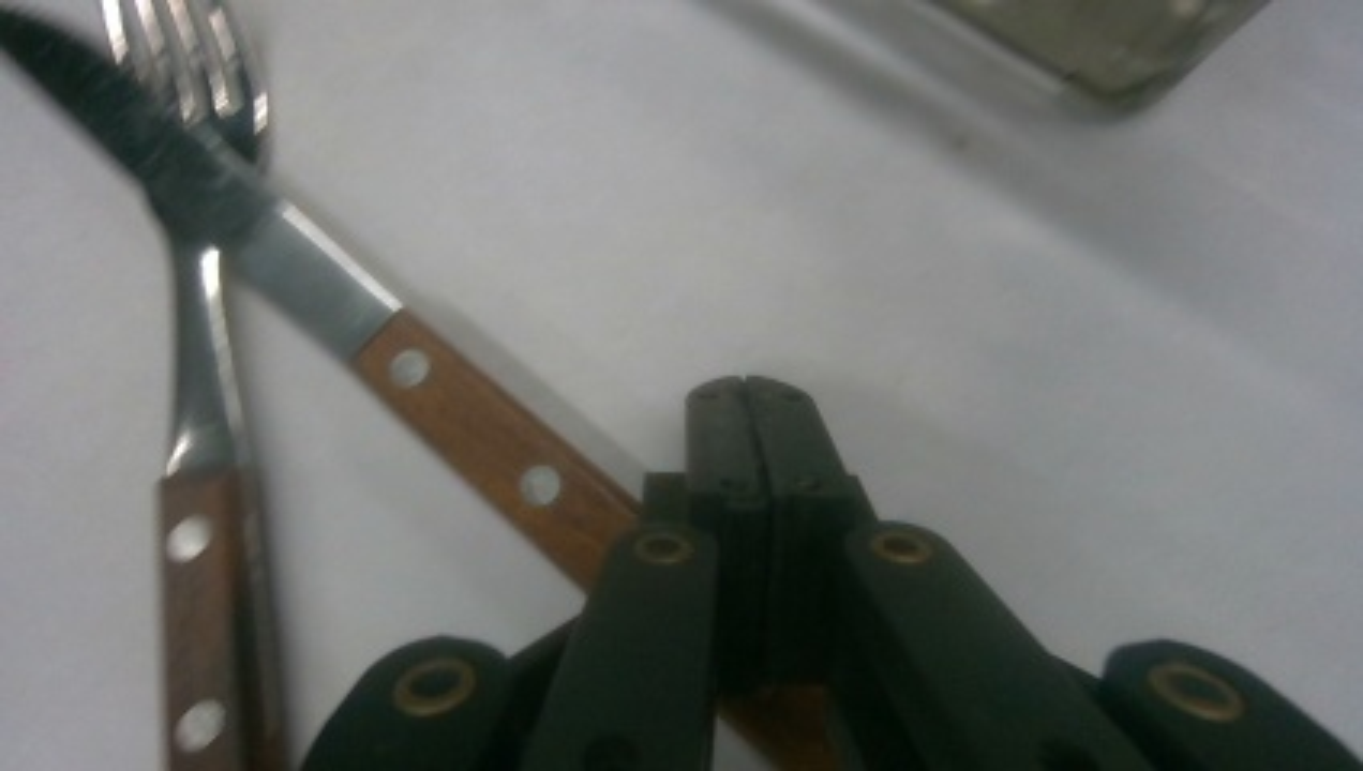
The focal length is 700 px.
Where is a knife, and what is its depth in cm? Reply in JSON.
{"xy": [560, 499], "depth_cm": 8.8}
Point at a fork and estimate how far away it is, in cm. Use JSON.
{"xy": [178, 40], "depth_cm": 13.1}
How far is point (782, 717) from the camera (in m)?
0.082
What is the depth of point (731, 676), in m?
0.078
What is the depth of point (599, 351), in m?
0.116
